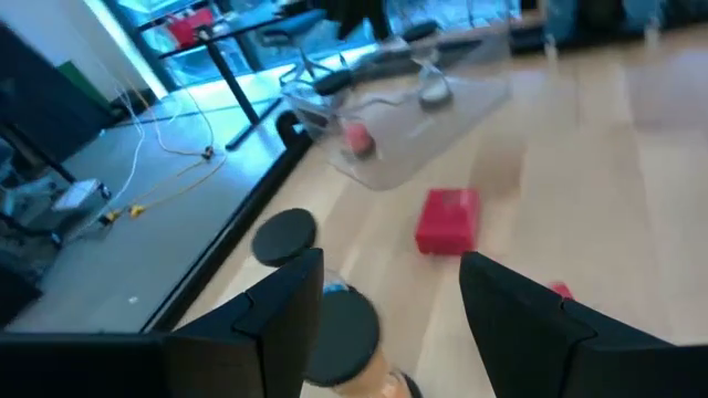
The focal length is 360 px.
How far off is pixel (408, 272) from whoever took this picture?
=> 30.0 cm.
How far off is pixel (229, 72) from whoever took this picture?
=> 271.0 cm.
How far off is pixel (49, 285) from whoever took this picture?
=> 217.1 cm.
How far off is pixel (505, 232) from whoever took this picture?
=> 29.7 cm.
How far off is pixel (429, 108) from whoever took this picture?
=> 42.3 cm.
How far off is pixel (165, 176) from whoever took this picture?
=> 280.0 cm.
